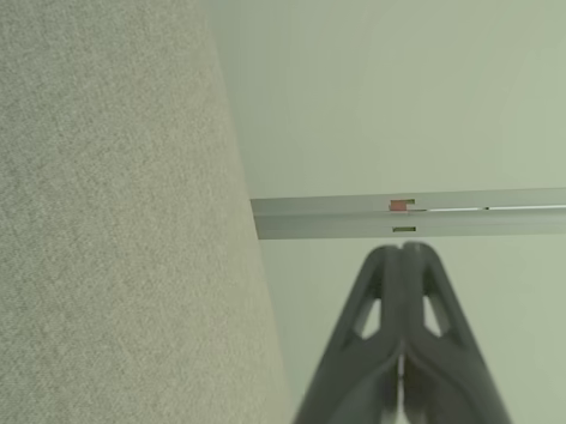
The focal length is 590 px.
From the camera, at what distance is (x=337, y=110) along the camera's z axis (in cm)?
77.6

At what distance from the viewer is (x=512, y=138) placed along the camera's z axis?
73.3 cm

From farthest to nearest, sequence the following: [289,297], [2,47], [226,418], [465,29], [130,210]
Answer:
1. [289,297]
2. [465,29]
3. [226,418]
4. [130,210]
5. [2,47]

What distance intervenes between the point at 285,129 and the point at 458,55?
0.814 ft

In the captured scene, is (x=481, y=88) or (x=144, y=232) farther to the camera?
(x=481, y=88)

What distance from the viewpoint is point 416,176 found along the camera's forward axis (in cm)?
79.4

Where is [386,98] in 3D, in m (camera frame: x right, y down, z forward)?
(0.135, -0.147, 0.751)

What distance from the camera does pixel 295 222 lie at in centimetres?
87.0

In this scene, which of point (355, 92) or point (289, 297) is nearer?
point (355, 92)

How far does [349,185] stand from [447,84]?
0.197 metres

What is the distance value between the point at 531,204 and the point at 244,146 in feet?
1.334

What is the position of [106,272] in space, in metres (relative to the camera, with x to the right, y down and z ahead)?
(-0.080, 0.028, 0.284)

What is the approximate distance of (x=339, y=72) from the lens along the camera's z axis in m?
0.750

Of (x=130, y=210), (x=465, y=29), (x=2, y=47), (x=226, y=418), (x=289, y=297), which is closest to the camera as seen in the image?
(x=2, y=47)

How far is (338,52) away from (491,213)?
0.302 m

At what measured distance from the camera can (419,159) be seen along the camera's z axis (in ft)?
2.559

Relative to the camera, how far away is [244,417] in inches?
17.73

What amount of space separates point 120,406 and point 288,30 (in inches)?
21.93

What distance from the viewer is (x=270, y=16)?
0.737 metres

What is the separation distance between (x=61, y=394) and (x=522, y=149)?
650mm

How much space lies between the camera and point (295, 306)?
947mm

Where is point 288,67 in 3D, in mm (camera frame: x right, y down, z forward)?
(9, -185, 763)

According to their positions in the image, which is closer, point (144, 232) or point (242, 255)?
point (144, 232)
